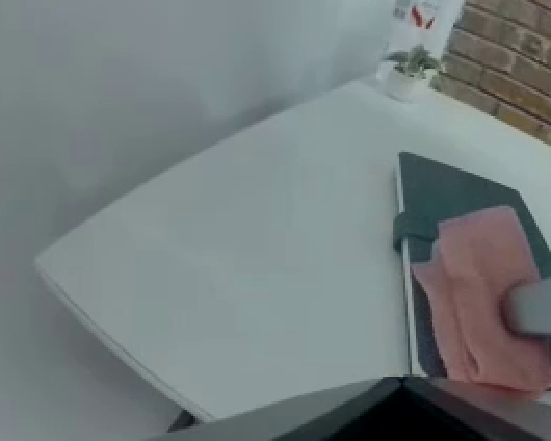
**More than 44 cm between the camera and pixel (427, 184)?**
no

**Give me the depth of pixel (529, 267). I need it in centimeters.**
12.4 cm

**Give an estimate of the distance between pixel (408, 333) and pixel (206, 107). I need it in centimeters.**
35.3 cm

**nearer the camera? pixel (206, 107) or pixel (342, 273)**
pixel (342, 273)

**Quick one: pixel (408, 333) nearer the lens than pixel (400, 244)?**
yes

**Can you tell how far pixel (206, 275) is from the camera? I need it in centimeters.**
18.9 cm

